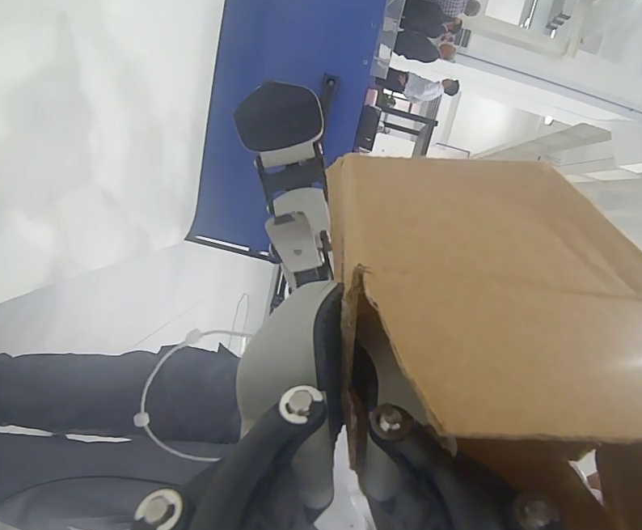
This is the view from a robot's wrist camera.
depth reading for point [453, 403] ... 70mm
depth reading for point [542, 273] ... 97mm
depth reading for point [73, 320] ... 1337mm
depth reading for point [303, 337] ... 110mm
